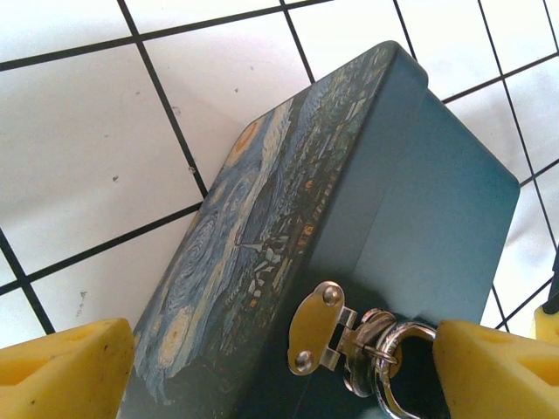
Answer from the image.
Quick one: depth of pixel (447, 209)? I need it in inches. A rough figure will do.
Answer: Pixel (447, 209) has a depth from the camera of 4 in.
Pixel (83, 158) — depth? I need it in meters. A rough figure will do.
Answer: Pixel (83, 158) appears at a camera distance of 0.18 m.
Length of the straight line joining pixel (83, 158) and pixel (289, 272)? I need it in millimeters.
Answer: The segment joining pixel (83, 158) and pixel (289, 272) has a length of 146 mm.
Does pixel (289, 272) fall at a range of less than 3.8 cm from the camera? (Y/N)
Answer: N
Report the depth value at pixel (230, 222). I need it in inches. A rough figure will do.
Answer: The camera sees pixel (230, 222) at a depth of 6 in.
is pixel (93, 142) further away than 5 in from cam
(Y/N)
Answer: Y
